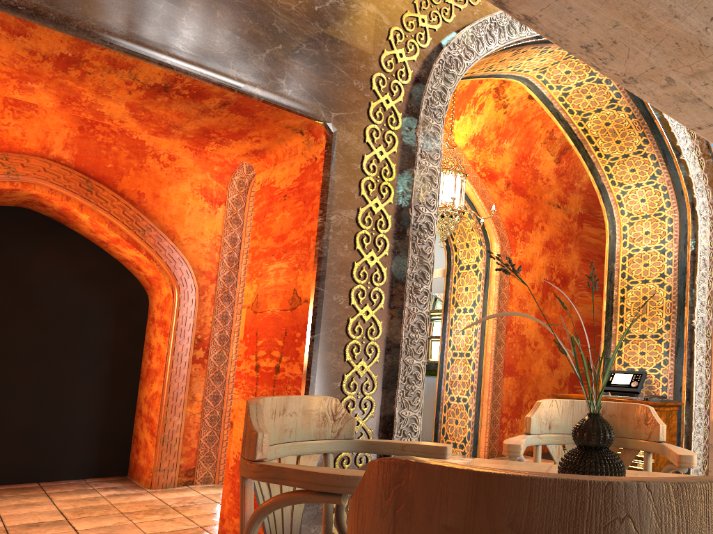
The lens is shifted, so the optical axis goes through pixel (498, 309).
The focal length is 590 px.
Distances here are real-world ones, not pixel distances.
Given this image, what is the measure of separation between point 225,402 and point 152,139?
2.70 m

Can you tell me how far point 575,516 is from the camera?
72 cm

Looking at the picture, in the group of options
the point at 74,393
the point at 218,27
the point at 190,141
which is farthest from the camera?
the point at 74,393

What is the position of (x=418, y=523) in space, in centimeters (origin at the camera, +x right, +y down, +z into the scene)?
(-10, 28, 78)

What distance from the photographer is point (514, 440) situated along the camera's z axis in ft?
8.22

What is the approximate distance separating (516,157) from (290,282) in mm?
6042

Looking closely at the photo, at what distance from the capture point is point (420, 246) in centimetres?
390

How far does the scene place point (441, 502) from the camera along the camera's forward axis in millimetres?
767

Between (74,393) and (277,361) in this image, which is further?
(74,393)

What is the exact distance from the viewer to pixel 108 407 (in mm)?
6141

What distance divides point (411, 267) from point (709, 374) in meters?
4.34

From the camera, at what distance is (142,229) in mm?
5659

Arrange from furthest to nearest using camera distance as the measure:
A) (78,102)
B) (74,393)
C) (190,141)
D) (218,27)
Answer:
(74,393)
(190,141)
(78,102)
(218,27)

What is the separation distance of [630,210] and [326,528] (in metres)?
5.75

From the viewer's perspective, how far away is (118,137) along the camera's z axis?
18.3ft

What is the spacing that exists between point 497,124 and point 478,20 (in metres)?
4.36

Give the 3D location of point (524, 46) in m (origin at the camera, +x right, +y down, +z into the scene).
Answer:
(0.17, -2.23, 5.01)

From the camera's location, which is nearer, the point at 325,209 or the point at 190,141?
the point at 325,209

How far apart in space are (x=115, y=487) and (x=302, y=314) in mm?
3646

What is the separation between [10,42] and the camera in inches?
110

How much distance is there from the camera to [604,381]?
5.75ft

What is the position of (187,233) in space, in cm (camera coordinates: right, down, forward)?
(-315, -77, 596)

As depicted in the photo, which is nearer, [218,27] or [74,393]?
[218,27]
